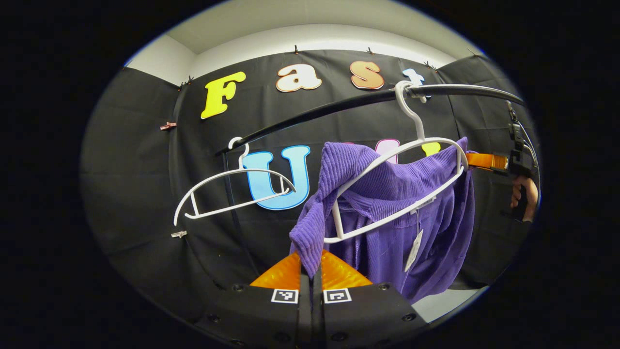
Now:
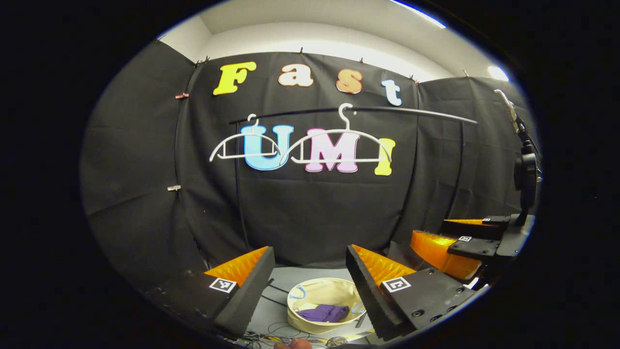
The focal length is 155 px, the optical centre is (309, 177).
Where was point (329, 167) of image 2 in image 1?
hidden
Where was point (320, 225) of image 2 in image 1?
hidden
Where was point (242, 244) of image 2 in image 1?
hidden
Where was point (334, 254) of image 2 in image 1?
hidden
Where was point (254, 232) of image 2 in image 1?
hidden
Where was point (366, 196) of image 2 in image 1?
hidden
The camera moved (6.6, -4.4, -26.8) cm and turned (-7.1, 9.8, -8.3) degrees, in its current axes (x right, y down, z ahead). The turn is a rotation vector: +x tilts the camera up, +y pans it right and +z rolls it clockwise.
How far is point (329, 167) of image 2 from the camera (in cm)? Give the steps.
Same point in image 1: hidden, so can't triangulate
Estimated depth ~ 94.5 cm
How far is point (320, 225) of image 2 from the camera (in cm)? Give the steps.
Same point in image 1: hidden, so can't triangulate
Estimated depth ~ 102.2 cm
